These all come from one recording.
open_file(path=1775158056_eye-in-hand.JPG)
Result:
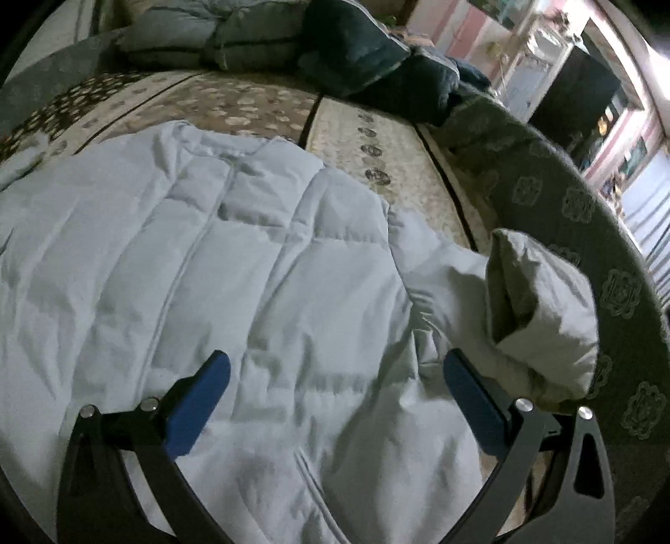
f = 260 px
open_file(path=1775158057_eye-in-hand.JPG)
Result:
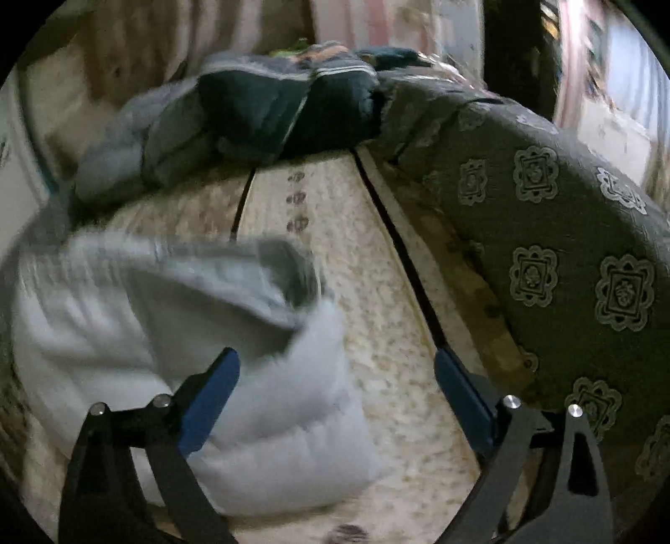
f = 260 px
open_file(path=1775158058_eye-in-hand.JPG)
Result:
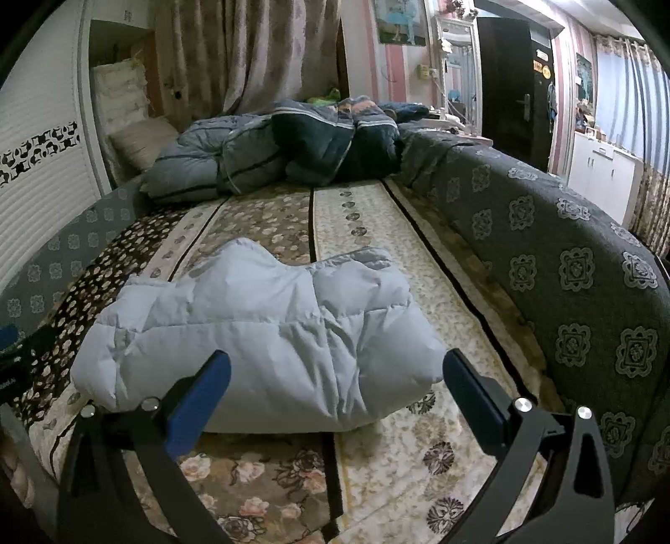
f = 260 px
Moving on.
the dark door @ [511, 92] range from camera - 1.511 meters
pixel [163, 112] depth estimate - 1.559 meters
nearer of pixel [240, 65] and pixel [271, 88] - pixel [240, 65]
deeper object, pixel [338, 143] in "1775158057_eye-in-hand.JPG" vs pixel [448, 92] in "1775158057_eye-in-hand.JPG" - pixel [338, 143] in "1775158057_eye-in-hand.JPG"
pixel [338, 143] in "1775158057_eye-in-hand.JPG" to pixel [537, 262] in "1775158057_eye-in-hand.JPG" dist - 0.650 meters
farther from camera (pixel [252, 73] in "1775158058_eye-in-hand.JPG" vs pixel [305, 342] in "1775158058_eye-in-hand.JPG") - pixel [252, 73] in "1775158058_eye-in-hand.JPG"
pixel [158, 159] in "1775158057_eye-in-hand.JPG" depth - 0.710 meters
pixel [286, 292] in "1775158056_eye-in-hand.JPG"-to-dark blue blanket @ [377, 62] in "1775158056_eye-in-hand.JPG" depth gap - 0.371 meters
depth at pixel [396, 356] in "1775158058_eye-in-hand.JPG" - 0.272 meters
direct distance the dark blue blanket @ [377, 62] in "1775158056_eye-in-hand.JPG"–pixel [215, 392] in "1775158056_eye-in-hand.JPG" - 0.844 meters
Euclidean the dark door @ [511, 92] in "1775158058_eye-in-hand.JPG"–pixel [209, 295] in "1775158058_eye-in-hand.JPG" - 2.773 meters
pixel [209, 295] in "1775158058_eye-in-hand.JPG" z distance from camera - 0.297 meters
